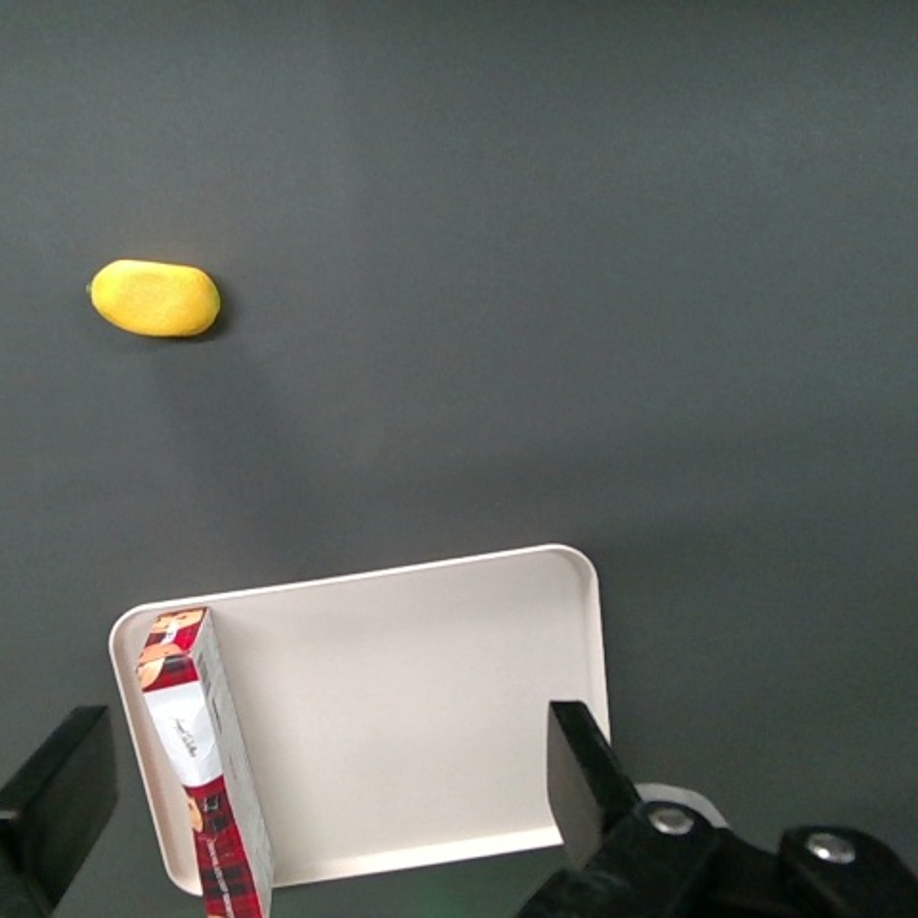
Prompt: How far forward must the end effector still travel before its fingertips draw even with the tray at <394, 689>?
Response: 0.405 m.

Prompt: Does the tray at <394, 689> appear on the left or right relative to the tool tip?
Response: Right.

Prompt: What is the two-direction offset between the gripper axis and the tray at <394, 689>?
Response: Right 0.026 m / down 0.194 m.

